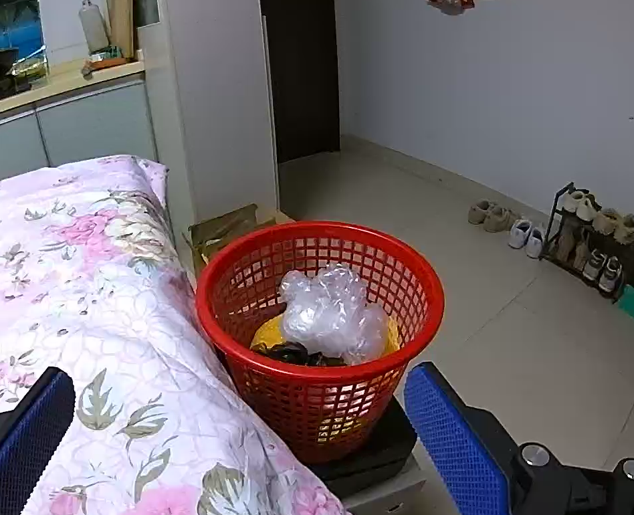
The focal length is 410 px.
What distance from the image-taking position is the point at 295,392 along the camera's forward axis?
0.282m

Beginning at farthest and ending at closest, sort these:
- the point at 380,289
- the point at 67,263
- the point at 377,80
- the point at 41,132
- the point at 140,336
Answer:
the point at 377,80
the point at 41,132
the point at 380,289
the point at 67,263
the point at 140,336

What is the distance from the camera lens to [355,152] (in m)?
2.572

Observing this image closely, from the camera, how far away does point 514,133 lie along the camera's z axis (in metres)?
1.706

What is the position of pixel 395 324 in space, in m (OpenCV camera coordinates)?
(0.077, 0.064, 0.392)

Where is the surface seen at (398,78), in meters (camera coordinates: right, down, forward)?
(0.482, -0.976, 2.108)

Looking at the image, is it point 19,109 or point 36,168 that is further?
point 36,168

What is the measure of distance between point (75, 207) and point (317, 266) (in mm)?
296

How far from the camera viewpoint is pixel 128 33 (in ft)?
3.604

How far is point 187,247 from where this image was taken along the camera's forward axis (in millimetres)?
1416

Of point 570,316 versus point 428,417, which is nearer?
point 428,417

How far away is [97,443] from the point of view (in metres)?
0.186

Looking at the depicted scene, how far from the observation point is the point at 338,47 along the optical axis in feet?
7.614

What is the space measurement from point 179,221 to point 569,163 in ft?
5.375

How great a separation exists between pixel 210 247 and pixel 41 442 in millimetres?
1143

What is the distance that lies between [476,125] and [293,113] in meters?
1.065

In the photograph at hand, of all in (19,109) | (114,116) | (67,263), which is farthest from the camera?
(114,116)

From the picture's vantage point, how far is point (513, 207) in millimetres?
1846

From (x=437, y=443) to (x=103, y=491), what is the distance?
16.6cm

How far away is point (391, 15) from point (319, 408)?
2.193 m

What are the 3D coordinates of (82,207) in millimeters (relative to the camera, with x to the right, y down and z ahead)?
(-275, -60, 429)

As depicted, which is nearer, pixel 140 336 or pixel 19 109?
pixel 140 336

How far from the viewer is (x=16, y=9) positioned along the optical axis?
1.134 metres
